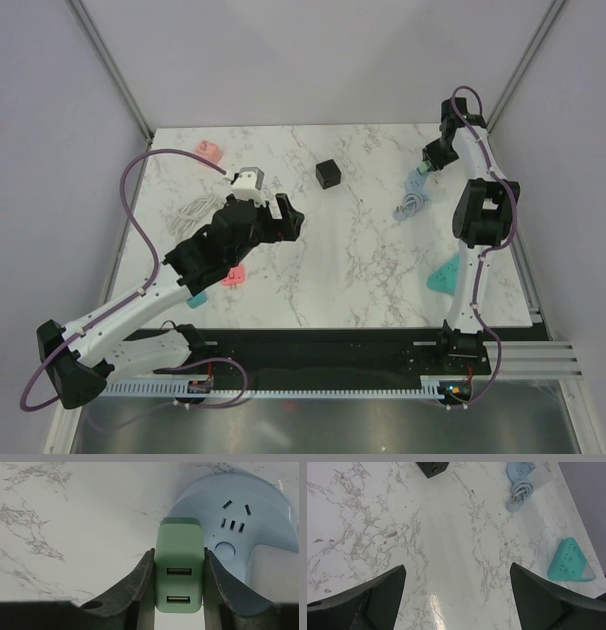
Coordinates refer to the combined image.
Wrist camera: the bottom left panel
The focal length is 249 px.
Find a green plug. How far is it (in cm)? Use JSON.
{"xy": [179, 565], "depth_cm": 12.6}
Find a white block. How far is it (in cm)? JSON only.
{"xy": [292, 575], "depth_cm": 14.0}
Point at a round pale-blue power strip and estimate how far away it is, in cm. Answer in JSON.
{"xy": [239, 510], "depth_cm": 16.0}
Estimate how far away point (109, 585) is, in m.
0.289
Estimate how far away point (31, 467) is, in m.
0.233
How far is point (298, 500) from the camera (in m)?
0.178
